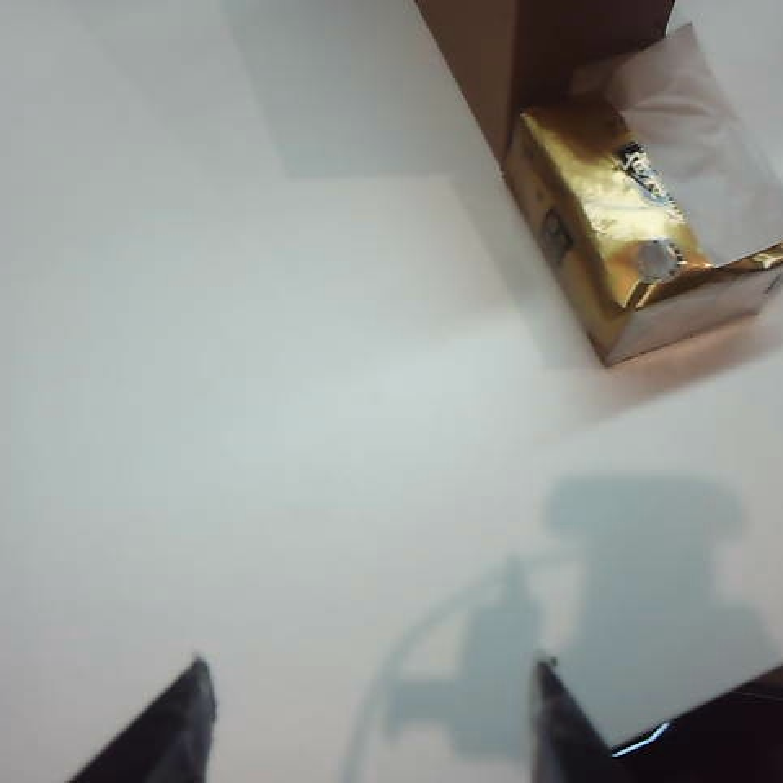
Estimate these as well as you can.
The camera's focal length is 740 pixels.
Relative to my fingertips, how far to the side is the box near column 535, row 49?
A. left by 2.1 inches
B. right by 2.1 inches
B.
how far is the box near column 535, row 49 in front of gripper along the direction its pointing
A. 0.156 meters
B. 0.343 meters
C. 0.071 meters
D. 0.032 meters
B.
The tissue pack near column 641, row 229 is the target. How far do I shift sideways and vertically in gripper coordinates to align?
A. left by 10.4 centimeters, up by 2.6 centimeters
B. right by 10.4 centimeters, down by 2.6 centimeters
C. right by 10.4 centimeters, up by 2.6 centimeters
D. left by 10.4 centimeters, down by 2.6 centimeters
B.
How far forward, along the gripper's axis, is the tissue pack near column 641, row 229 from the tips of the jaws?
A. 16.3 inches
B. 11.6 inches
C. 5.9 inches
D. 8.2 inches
B.
